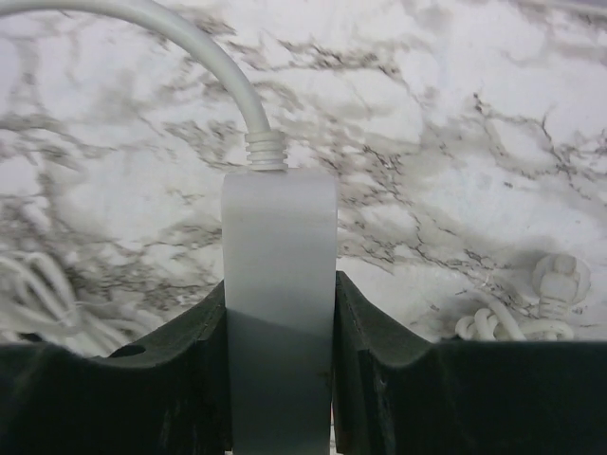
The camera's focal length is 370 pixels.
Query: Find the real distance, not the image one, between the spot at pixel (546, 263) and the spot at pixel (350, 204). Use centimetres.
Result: 14.4 centimetres.
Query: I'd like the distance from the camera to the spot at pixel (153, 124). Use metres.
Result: 0.327 metres.
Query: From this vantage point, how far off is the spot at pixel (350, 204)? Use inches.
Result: 11.7 inches.
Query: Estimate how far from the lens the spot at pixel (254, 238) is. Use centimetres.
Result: 10.4 centimetres.
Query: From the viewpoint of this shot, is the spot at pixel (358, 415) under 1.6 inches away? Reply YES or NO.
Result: NO.
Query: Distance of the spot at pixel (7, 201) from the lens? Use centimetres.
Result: 34.7 centimetres.
